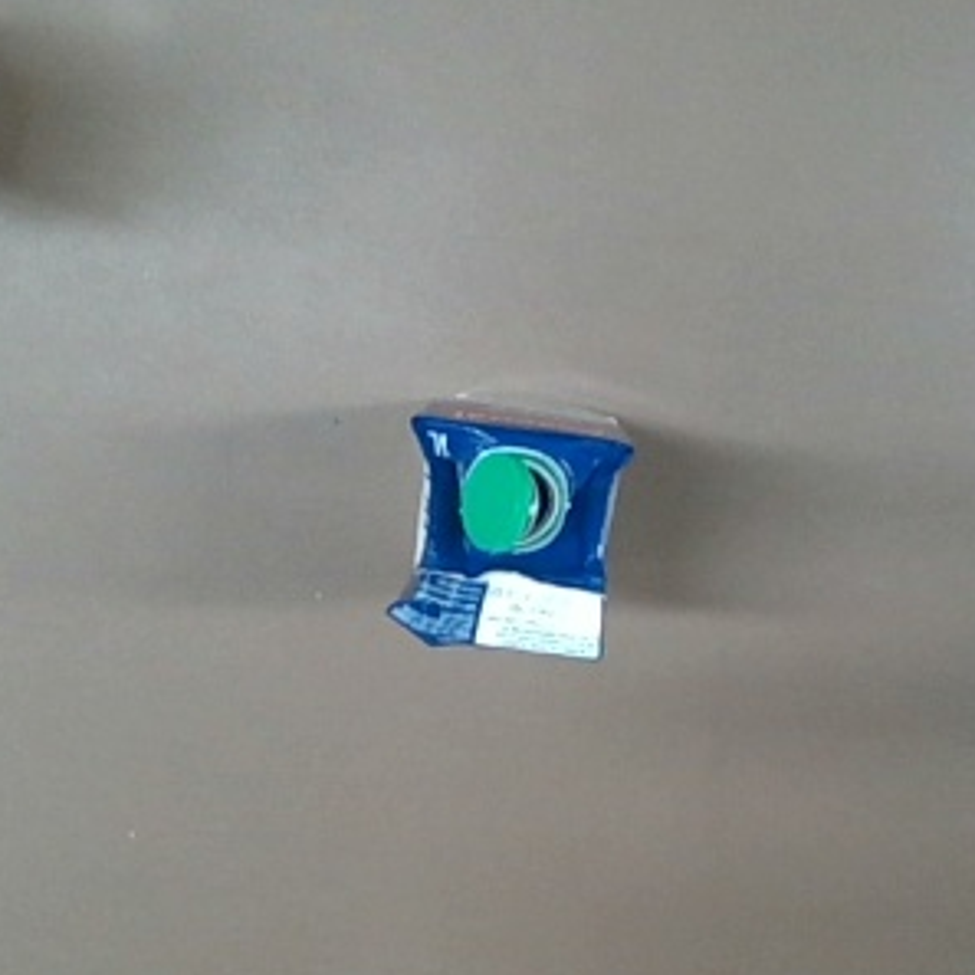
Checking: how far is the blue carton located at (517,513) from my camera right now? Approx. 389 mm.
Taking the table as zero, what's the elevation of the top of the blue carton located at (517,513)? Approx. 204 mm.
